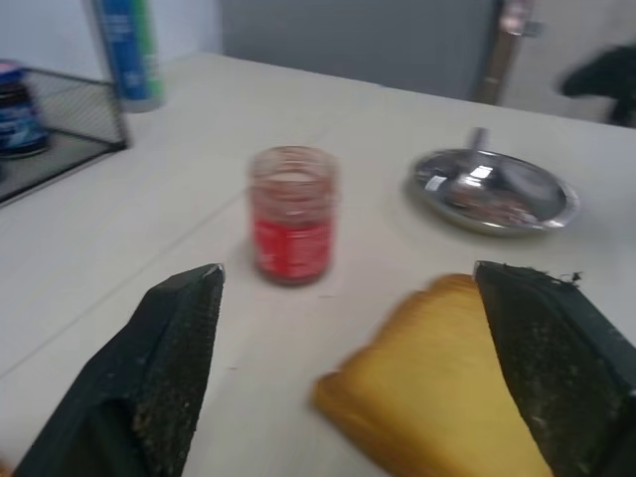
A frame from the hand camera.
Quick one: depth of the spoon at pixel (475, 164)?
Answer: I'd estimate 383 millimeters.
What's farther from the viewpoint: the surface at (391, 411) or the surface at (86, 334)?
Answer: the surface at (86, 334)
Depth-wise, the surface at (37, 123) or the surface at (132, 75): which comes first?
Answer: The surface at (37, 123).
The surface at (427, 211) and the surface at (282, 393): which of them is farther from the lens?
Answer: the surface at (427, 211)
